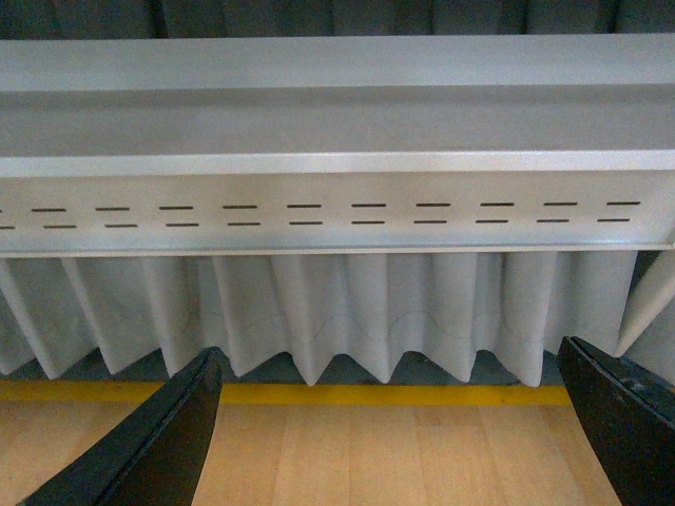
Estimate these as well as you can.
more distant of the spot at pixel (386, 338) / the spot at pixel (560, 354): spot at pixel (386, 338)
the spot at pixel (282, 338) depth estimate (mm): 807
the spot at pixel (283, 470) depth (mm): 689
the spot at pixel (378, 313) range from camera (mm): 748
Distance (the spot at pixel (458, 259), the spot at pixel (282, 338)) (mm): 360
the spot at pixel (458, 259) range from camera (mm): 696
